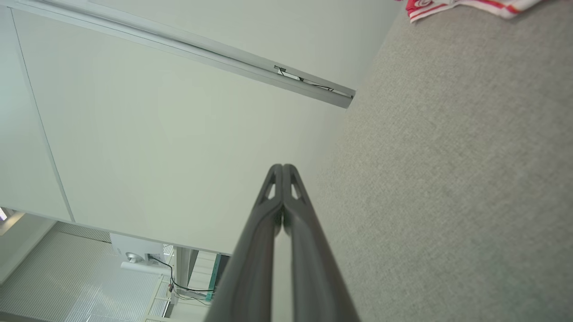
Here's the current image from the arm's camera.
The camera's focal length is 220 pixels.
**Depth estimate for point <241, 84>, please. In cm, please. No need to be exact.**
66 cm

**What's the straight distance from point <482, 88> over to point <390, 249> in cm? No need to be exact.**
15 cm

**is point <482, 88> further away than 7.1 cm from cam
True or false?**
True

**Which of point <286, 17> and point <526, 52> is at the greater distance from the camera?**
Point <286, 17>

